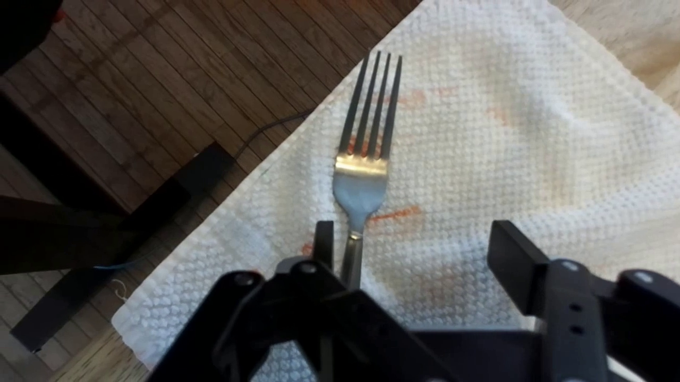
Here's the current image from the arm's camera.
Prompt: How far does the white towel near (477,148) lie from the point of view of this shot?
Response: 20.4 centimeters

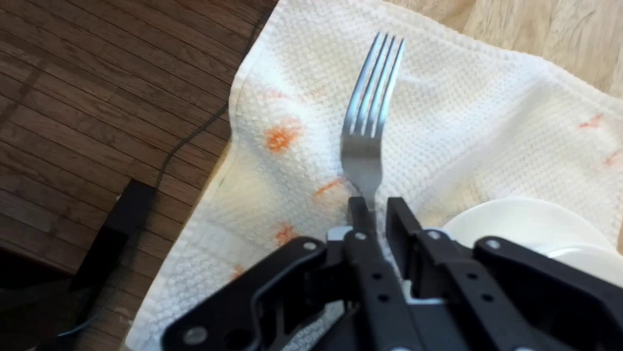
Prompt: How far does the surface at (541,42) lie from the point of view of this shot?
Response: 27.3 centimeters

